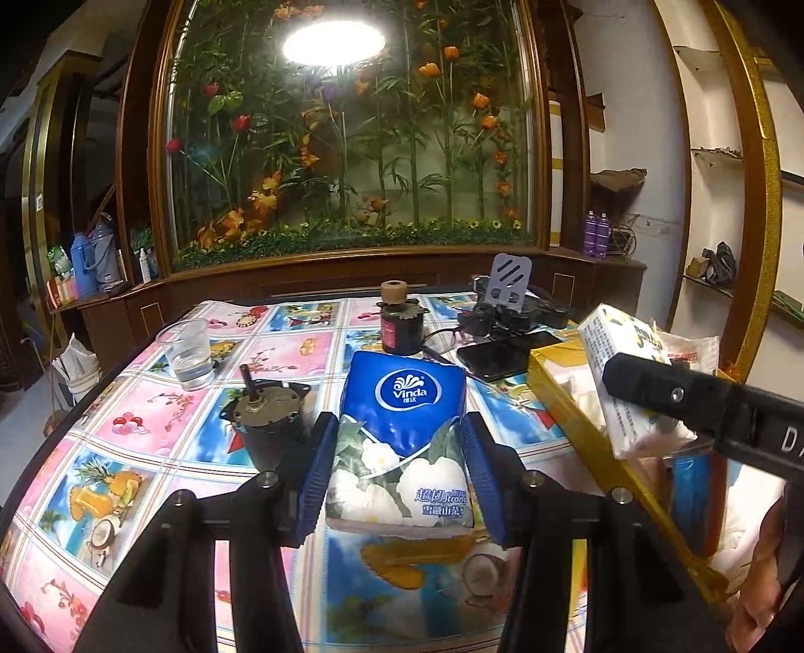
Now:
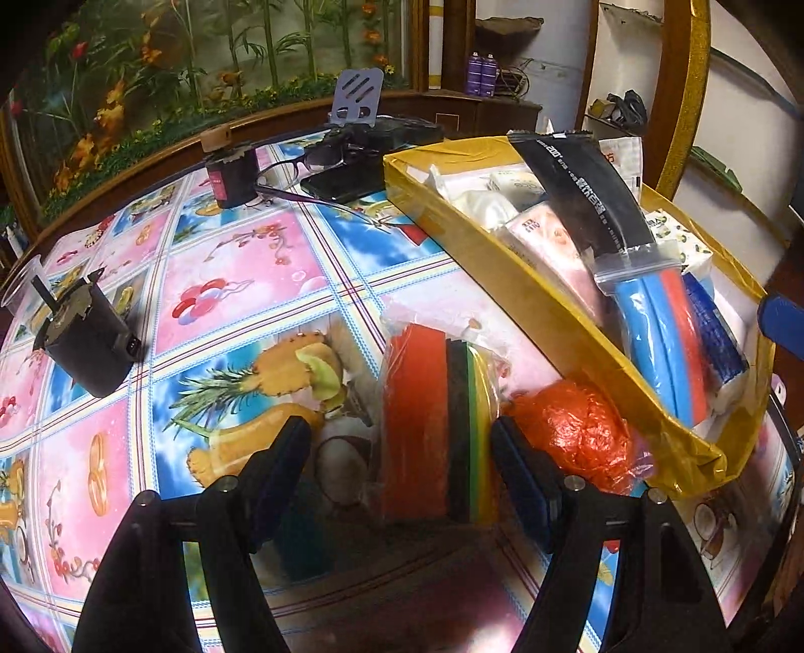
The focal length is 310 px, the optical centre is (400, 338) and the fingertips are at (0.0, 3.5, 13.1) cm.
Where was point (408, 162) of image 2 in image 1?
[547, 356]
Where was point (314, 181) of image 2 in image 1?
[468, 352]
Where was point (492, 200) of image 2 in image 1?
[606, 401]
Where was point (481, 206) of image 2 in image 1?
[597, 405]
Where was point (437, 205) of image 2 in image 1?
[566, 401]
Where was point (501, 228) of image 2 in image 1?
[609, 428]
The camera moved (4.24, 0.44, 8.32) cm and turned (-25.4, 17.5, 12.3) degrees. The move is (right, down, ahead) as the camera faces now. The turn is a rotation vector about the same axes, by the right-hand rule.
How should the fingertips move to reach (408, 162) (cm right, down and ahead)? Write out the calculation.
Match in image 1: (547, 356)
Lens distortion: too large to triangulate
Depth by eye ≈ 24.4 cm
Right of the camera ≈ 0.7 cm
Down from the camera ≈ -15.7 cm
From the fingertips = (right, down, depth) - fingertips = (0.7, -15.7, 24.4) - (0.0, 3.5, 13.1) = (0.7, -19.2, 11.3) cm
Is that point where the fingertips would close? no
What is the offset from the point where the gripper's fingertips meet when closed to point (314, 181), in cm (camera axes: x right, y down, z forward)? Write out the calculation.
Match in image 1: (468, 352)
Lens distortion: too large to triangulate
Depth by eye ≈ 28.0 cm
Right of the camera ≈ -8.9 cm
Down from the camera ≈ -16.1 cm
From the fingertips = (right, down, depth) - fingertips = (-8.9, -16.1, 28.0) - (0.0, 3.5, 13.1) = (-8.9, -19.6, 14.9) cm
Is that point where the fingertips would close? no
